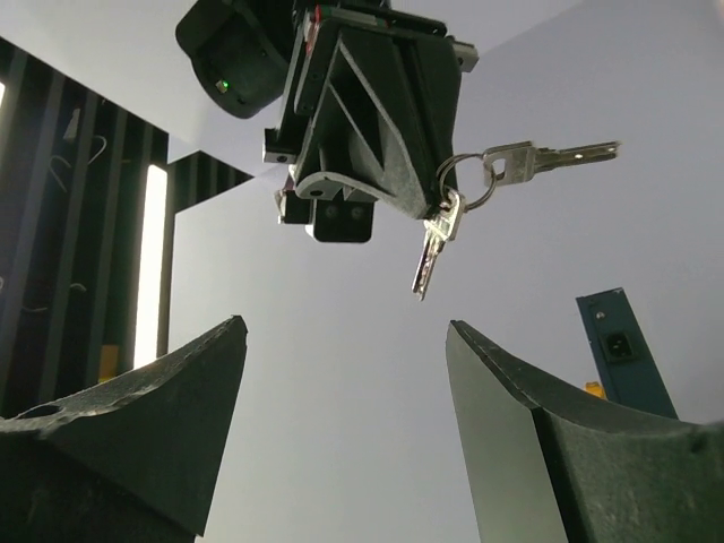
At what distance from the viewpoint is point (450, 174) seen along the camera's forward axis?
0.498 ft

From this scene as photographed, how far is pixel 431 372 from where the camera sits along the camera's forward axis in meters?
0.754

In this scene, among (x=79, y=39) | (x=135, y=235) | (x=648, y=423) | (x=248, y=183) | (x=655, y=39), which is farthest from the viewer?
(x=135, y=235)

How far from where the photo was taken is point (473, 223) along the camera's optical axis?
0.780m

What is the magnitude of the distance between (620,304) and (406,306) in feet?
1.388

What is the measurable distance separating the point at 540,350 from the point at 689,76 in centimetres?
47.8

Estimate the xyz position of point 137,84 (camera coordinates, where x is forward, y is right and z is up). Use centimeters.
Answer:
(74.2, -38.5, 32.6)

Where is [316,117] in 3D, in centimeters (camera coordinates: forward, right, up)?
(20.3, -2.2, 7.3)

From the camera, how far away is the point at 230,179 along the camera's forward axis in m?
2.307

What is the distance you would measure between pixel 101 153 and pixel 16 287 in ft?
2.322

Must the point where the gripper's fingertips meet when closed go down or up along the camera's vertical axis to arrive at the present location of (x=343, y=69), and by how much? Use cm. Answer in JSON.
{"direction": "up", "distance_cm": 10.3}

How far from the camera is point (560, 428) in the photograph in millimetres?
66

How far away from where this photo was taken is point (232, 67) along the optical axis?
0.880ft

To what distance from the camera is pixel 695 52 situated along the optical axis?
67.6 cm

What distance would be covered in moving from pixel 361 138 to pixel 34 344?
174.9 cm

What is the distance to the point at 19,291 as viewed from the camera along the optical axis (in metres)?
1.507

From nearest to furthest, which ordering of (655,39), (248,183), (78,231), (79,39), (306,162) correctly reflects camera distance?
(306,162) → (79,39) → (655,39) → (248,183) → (78,231)

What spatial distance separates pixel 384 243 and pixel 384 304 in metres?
0.119

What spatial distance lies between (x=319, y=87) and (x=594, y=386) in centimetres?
40.5

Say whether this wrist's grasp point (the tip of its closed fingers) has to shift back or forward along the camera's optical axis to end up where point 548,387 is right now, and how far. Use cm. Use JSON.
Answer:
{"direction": "back", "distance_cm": 6.0}

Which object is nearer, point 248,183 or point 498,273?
point 498,273

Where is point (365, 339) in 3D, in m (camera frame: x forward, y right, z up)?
(0.826, 0.002, -0.117)

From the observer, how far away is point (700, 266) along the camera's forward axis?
23.99 inches

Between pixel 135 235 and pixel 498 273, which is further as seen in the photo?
pixel 135 235

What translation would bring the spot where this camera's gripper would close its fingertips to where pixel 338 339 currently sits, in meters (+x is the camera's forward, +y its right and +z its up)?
(0.703, -0.044, -0.102)

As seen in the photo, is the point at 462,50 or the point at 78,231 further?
the point at 78,231

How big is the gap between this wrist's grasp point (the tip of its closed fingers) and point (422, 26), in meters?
0.135
